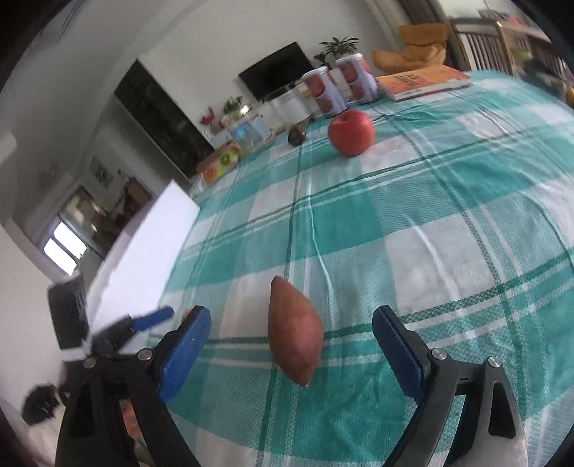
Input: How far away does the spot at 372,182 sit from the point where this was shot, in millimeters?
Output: 232
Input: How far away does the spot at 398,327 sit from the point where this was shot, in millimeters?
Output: 85
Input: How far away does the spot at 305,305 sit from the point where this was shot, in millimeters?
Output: 151
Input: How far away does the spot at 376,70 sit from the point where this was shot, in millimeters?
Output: 1834
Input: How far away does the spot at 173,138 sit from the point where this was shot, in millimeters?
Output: 2766
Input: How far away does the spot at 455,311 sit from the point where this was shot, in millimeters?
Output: 111
